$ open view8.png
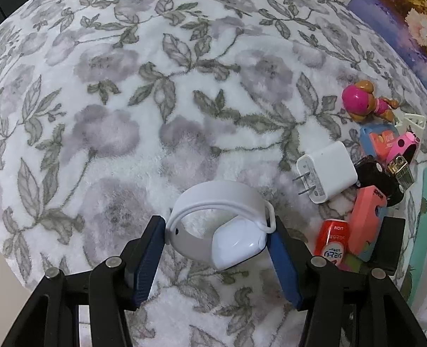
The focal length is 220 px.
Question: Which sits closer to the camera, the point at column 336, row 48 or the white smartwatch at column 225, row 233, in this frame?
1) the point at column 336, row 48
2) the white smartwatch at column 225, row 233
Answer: 2

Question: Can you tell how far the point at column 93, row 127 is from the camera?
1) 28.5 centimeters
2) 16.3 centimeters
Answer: 2

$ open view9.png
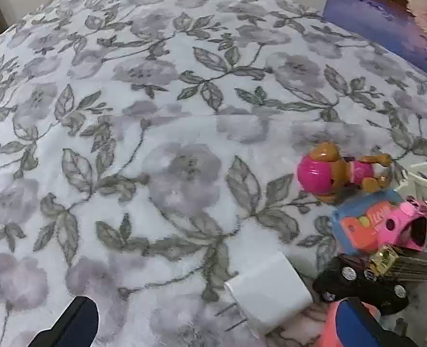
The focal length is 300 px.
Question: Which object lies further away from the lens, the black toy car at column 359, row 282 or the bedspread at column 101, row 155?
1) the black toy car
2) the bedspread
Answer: 2

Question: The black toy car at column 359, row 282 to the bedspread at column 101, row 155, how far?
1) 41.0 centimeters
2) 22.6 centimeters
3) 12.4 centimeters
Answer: 2

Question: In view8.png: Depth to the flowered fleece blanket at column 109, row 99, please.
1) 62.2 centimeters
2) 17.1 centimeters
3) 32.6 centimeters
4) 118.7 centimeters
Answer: 2

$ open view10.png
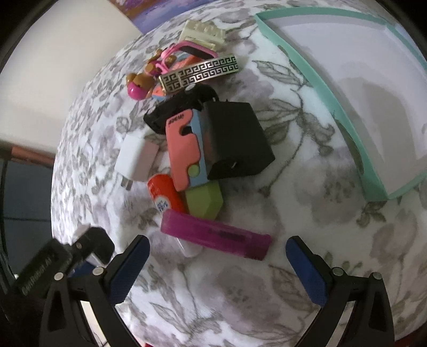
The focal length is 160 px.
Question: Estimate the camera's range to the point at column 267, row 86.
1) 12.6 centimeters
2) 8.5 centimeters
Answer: 1

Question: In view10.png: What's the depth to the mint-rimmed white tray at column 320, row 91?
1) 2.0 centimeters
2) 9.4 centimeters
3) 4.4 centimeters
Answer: 2

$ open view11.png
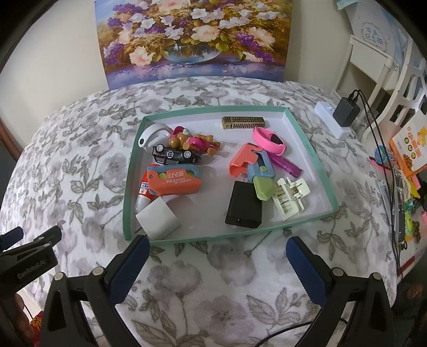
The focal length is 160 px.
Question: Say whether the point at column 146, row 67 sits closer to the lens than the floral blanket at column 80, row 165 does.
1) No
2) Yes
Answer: 1

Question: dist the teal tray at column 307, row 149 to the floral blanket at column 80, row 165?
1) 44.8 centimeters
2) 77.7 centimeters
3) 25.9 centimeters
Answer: 1

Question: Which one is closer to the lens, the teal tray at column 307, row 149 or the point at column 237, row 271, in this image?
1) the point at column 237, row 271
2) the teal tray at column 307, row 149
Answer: 1

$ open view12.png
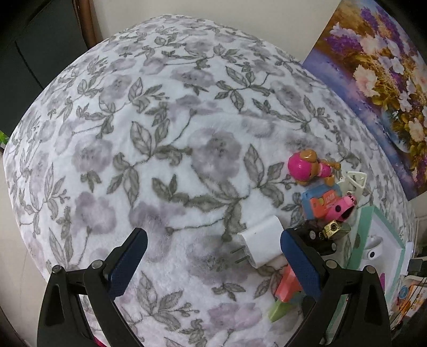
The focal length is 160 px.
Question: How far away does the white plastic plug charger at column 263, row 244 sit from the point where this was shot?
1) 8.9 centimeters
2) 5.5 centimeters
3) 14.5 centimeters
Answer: 3

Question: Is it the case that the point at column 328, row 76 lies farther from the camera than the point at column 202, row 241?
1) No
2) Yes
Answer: 2

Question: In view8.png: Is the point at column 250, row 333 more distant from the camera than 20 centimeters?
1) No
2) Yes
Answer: 1

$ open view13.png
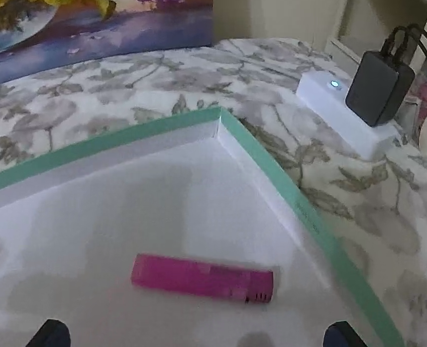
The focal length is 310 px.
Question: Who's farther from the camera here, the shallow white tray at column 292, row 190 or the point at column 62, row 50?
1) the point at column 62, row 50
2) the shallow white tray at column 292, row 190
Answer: 1

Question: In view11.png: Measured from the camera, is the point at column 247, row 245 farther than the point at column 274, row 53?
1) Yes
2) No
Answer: 2

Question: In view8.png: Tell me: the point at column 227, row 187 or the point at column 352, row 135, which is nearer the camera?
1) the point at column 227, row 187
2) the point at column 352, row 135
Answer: 1

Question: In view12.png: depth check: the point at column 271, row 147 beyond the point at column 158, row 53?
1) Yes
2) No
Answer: 2

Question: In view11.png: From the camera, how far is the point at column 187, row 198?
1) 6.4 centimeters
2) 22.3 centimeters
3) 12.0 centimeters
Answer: 2

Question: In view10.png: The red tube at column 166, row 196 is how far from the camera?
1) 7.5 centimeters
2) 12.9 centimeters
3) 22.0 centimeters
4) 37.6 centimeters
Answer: 2

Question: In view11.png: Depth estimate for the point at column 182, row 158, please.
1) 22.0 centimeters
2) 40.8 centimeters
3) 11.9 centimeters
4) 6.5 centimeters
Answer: 1

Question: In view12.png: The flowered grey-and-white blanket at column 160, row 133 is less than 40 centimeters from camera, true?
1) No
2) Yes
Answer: 2

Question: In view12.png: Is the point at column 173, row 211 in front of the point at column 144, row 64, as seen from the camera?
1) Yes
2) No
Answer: 1

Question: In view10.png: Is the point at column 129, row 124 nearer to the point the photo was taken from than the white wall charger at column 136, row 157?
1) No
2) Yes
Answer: 1

